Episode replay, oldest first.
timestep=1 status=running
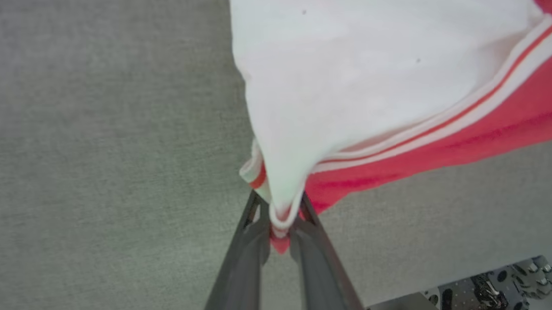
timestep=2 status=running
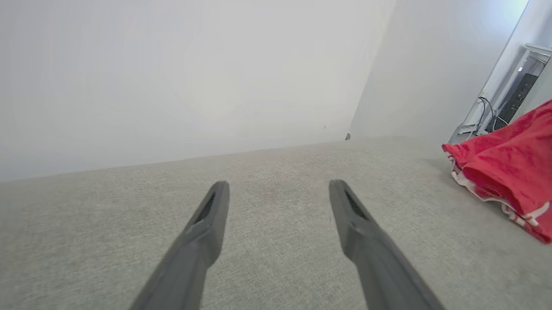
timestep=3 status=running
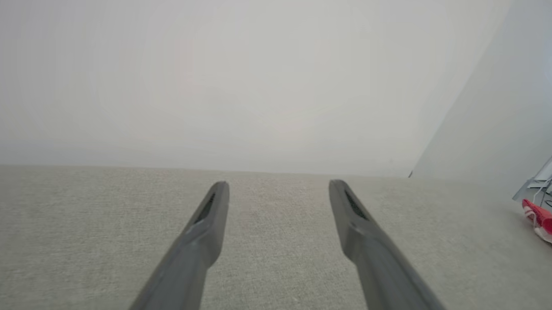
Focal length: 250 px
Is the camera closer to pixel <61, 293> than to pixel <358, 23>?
Yes
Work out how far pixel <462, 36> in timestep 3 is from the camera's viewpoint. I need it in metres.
0.542 m
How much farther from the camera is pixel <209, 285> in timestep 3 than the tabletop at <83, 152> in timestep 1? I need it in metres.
0.051 m
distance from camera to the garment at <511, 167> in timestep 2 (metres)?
0.337 m
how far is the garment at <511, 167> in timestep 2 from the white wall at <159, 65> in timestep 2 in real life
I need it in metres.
0.546 m
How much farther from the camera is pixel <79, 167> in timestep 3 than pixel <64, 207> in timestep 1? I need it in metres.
0.145 m
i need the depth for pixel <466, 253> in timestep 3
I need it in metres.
0.277 m
